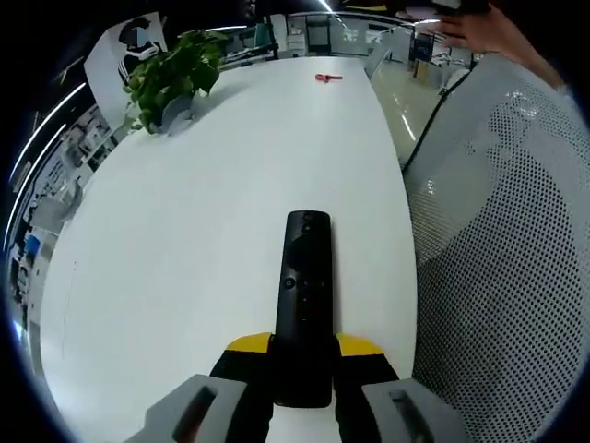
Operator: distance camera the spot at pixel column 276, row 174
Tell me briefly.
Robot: That's 22.3 cm.
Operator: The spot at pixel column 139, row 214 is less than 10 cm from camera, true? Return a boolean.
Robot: False
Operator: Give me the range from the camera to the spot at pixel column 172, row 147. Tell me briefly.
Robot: I'd say 31.8 cm.
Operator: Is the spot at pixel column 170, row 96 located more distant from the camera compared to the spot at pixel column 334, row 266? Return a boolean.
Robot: True
